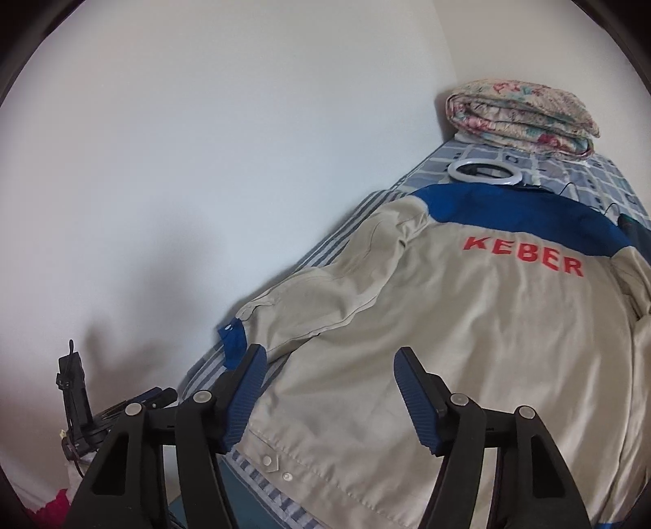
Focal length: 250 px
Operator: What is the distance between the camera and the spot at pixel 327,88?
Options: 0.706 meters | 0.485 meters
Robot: 0.485 meters
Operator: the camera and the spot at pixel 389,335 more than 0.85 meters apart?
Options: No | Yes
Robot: No
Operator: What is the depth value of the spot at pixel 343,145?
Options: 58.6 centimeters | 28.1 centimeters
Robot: 58.6 centimeters
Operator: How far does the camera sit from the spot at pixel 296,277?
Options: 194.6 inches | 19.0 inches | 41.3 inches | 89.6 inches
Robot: 19.0 inches
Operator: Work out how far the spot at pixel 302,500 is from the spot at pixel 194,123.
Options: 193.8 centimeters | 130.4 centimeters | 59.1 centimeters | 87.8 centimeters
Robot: 59.1 centimeters
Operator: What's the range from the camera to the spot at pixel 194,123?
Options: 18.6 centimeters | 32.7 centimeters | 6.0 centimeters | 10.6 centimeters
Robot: 32.7 centimeters
